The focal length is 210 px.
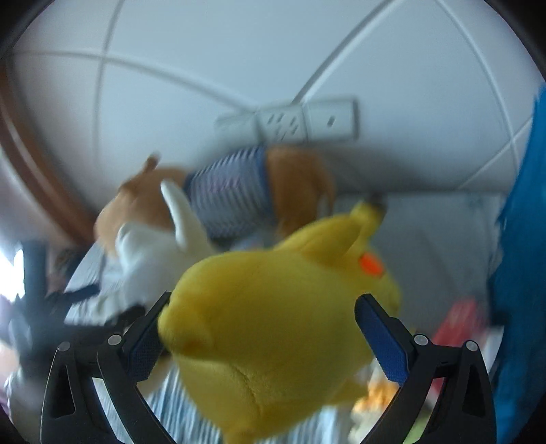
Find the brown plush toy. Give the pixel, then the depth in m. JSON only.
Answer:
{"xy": [293, 181], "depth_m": 0.268}

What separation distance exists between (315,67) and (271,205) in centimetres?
24.0

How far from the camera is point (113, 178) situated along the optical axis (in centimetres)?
50.3

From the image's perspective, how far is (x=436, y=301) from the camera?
187 mm

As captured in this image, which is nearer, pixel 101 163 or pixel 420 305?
pixel 420 305

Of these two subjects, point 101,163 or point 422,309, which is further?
point 101,163

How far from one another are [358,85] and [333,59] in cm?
6.0

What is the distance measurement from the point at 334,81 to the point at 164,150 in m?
0.384

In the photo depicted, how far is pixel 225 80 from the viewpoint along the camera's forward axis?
0.290 metres

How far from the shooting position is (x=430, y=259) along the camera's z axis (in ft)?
0.728

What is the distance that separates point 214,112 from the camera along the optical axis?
340 mm

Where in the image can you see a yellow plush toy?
(273,324)

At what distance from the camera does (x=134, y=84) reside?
282 mm

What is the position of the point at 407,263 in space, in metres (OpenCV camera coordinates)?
(0.181, 0.040, 0.232)

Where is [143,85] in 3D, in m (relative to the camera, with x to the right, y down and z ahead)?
(-0.251, -0.295, 0.288)

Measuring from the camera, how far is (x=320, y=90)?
282 mm

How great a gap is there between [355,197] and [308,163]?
0.371 feet

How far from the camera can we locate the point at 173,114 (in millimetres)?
347

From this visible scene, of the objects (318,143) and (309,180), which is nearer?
(309,180)
